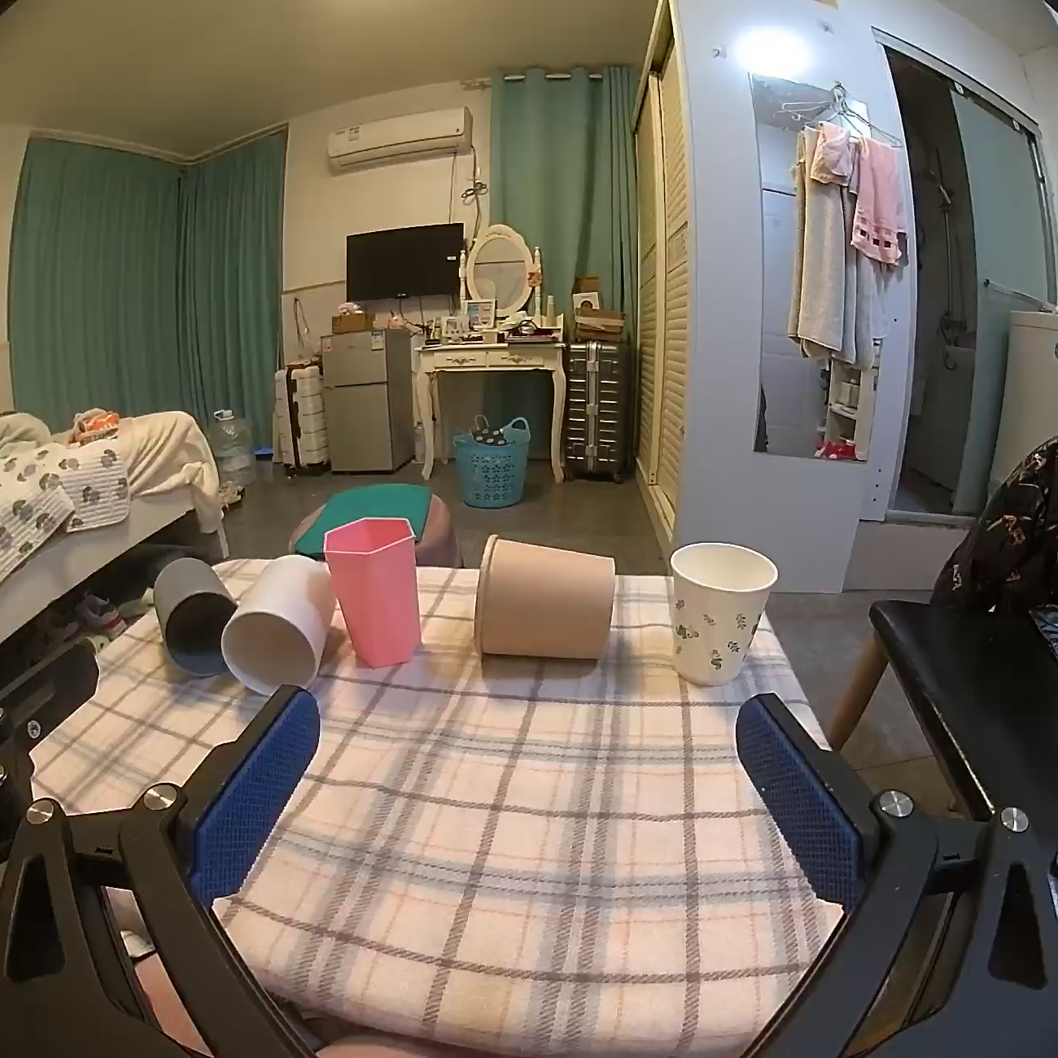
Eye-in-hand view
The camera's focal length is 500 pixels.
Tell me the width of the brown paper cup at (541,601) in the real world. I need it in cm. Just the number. 8.7
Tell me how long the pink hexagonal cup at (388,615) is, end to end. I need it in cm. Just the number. 11.1
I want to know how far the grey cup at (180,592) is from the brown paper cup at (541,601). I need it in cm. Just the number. 27.1
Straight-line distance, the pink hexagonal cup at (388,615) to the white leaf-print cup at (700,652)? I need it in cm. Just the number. 21.2
